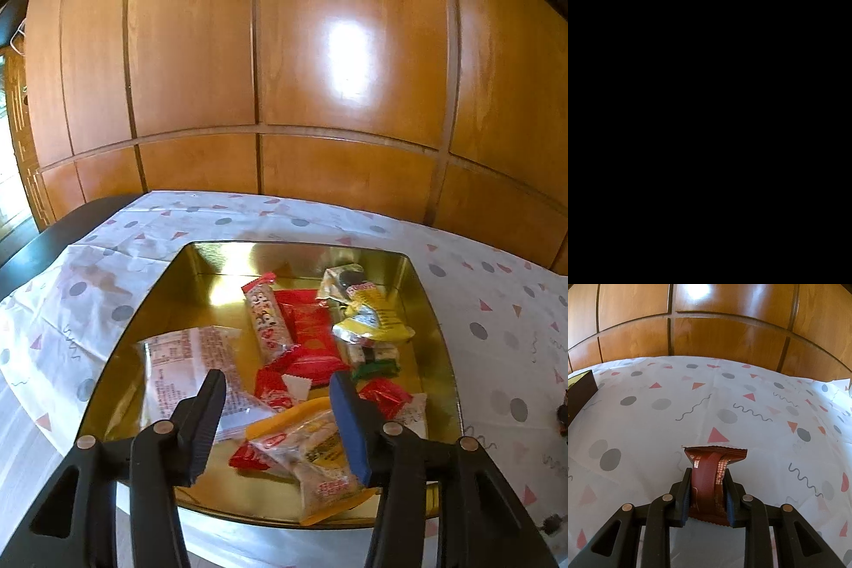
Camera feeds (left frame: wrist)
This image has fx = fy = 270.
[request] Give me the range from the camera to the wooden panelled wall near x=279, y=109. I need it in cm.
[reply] 47.0 cm
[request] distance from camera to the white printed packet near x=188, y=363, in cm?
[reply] 17.3 cm
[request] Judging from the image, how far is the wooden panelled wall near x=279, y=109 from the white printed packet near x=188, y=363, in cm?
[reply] 51.4 cm
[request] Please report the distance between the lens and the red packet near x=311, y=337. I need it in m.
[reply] 0.247 m
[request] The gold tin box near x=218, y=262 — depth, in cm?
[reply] 33.6 cm
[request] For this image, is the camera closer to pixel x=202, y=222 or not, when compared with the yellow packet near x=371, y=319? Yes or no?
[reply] No
